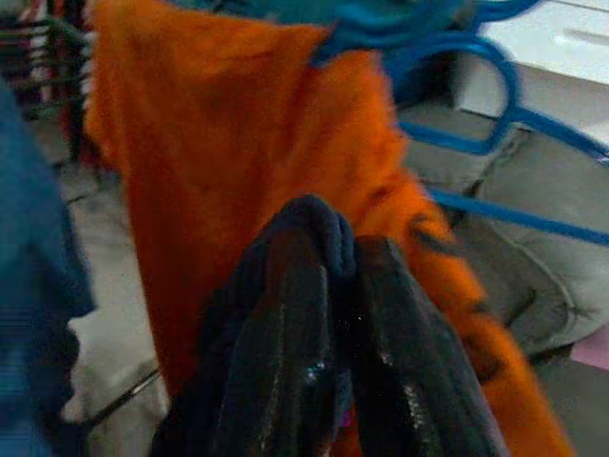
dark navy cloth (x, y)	(310,234)
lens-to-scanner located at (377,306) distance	Not in this picture
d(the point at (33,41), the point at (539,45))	105 centimetres
